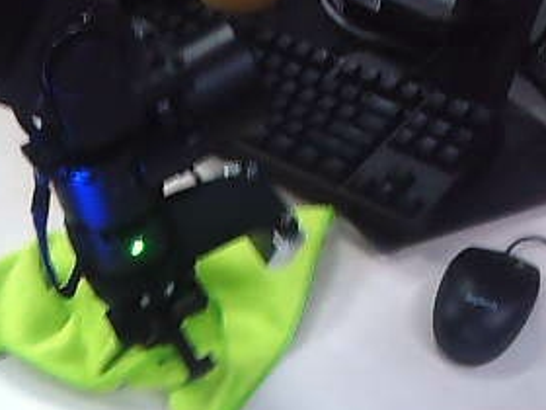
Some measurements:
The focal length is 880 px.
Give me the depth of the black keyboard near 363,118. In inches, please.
approximately 27.9 inches
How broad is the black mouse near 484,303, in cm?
approximately 6.1 centimeters
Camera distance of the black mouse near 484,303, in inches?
approximately 23.3 inches
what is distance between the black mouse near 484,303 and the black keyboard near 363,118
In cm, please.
approximately 19.6 centimeters
